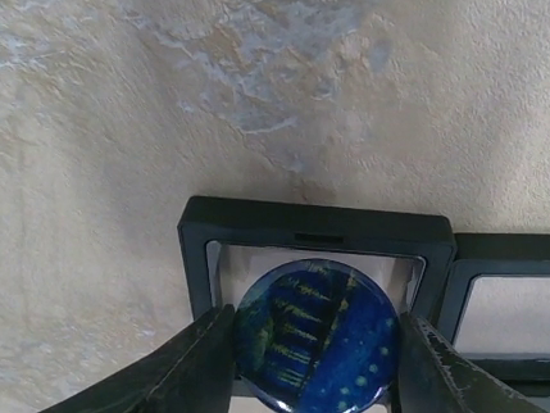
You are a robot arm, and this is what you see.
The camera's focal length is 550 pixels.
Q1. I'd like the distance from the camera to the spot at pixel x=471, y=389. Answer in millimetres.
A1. 86

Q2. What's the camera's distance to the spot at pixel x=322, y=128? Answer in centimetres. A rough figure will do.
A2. 13

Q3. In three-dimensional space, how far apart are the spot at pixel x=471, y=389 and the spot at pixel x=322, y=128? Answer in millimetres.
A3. 65

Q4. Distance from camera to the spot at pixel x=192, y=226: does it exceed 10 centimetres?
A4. Yes

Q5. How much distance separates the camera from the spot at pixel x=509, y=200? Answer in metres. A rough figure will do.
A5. 0.13

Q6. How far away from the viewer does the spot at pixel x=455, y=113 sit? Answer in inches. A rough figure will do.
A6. 5

